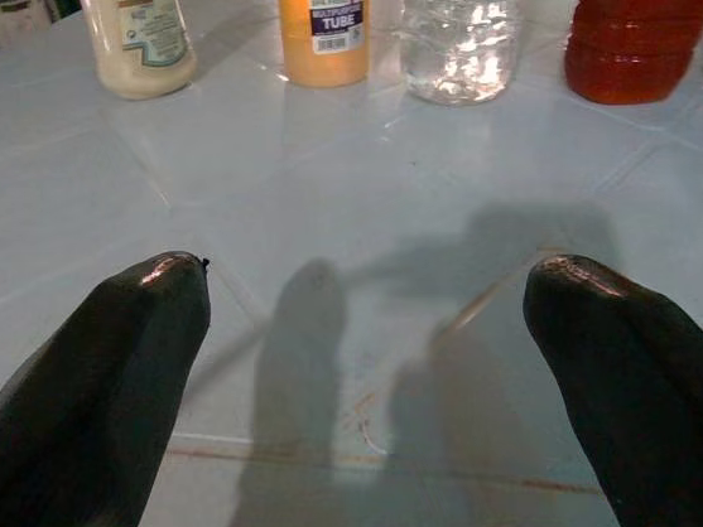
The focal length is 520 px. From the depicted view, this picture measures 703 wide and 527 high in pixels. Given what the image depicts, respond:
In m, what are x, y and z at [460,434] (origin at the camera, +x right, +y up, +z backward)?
(0.026, -0.041, -0.126)

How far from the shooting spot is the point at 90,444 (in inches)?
2.37

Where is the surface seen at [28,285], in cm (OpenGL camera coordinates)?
(-10.7, -0.7, -16.7)

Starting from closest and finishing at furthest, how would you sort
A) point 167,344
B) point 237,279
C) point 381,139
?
1. point 167,344
2. point 237,279
3. point 381,139

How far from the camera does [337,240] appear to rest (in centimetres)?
18.4

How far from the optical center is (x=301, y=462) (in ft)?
0.397

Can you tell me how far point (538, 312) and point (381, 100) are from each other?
20.8 cm

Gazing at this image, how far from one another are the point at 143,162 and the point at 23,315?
98 mm

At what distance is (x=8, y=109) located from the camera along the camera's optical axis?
11.09 inches

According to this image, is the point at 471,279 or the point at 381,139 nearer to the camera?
the point at 471,279

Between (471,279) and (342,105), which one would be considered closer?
(471,279)

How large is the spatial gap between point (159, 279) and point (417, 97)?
0.231 meters

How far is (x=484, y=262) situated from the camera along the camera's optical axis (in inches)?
6.87

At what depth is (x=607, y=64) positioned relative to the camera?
0.267 meters

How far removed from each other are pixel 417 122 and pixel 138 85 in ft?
0.526

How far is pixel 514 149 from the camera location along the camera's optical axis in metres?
0.236

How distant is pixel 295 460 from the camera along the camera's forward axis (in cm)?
12.1

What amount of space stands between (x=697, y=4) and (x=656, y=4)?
20 millimetres

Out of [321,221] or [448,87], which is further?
[448,87]

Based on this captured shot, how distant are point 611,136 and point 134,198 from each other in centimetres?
21.9

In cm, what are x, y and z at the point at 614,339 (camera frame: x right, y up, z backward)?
(3.8, -1.1, -7.6)

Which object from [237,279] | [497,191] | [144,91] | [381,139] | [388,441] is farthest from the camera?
[144,91]

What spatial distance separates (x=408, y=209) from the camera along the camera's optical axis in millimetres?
198
